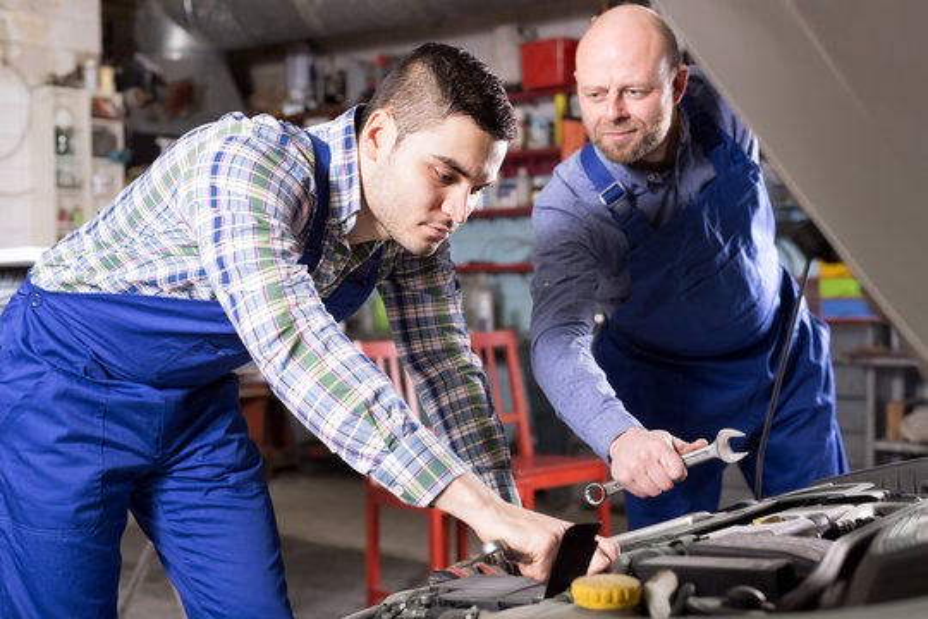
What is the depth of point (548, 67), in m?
5.336
